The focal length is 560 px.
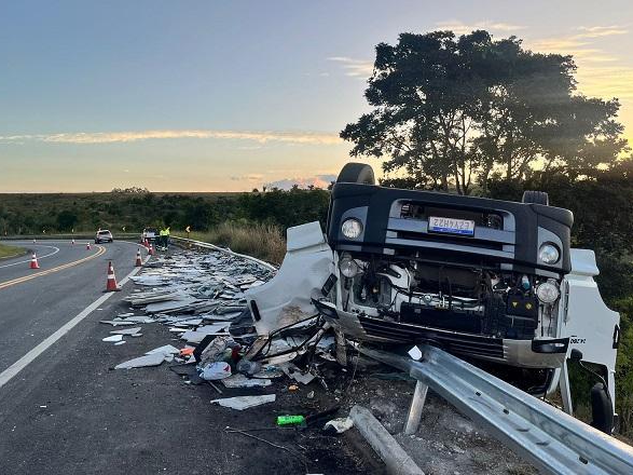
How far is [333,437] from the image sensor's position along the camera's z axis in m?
4.25

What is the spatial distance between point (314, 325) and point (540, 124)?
29.2m

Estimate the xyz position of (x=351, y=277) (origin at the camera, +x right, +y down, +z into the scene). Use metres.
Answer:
(0.30, 0.35, 4.87)

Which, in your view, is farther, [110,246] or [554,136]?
[110,246]

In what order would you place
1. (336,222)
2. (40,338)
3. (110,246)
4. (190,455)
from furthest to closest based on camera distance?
(110,246) → (40,338) → (336,222) → (190,455)

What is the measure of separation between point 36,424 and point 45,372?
1611 millimetres

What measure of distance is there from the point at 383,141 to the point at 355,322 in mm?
32380

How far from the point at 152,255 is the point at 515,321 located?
23.4m

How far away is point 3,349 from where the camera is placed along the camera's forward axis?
7.07m

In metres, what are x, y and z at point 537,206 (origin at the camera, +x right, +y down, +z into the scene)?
(1.76, -0.25, 4.44)

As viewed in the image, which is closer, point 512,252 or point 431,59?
point 512,252

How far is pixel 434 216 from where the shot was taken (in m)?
4.62

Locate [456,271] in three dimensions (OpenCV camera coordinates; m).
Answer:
(1.19, 0.29, 4.73)

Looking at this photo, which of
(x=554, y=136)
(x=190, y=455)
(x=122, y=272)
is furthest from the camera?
(x=554, y=136)

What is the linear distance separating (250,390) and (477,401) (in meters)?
2.55

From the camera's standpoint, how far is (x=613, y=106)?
30484 mm

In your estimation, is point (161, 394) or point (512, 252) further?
point (161, 394)

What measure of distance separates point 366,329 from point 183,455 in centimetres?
168

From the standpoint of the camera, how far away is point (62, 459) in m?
3.87

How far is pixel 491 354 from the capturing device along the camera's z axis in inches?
172

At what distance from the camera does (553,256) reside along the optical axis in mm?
4342

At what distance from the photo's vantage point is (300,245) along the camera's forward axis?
5629 mm

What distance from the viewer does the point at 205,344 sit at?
21.1 ft
